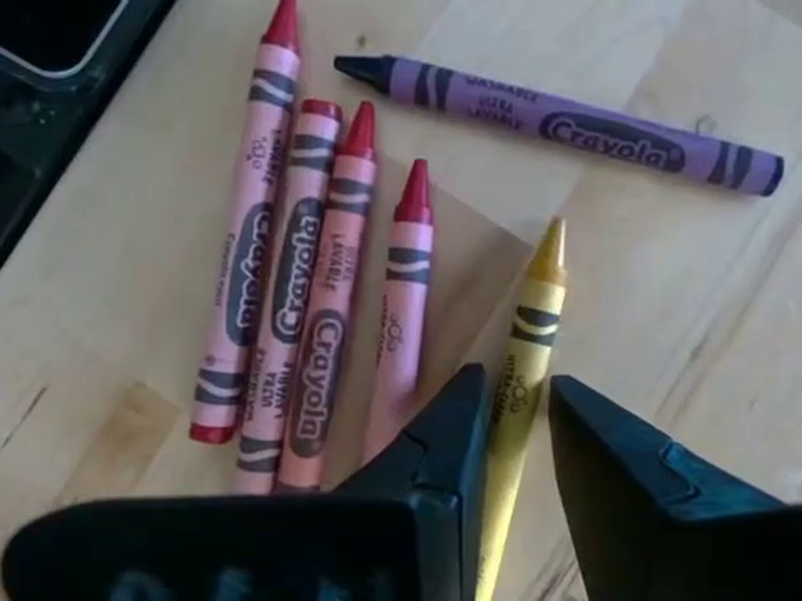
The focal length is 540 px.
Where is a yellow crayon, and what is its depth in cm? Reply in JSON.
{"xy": [540, 306], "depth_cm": 10.3}
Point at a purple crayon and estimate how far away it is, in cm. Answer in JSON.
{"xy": [707, 159], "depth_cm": 10.9}
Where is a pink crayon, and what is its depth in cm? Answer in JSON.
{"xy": [413, 222], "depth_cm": 10.7}
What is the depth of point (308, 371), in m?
0.108
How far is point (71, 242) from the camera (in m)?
0.112
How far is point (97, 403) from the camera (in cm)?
11.1
